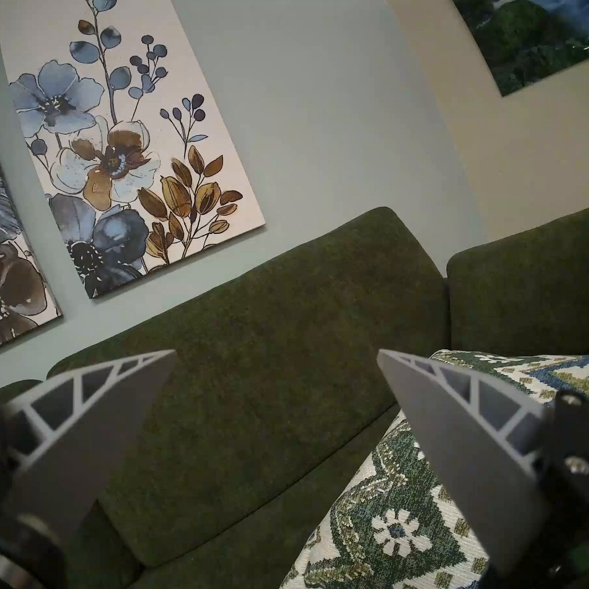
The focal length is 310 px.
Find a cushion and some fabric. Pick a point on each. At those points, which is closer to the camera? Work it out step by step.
Cushion: at (277, 381), depth ≈ 63.8 cm
Fabric: at (394, 532), depth ≈ 23.1 cm
Comparison: 23.1 < 63.8
Answer: fabric
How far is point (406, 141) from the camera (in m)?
1.430
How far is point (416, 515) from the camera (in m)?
0.230
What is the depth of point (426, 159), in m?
1.478
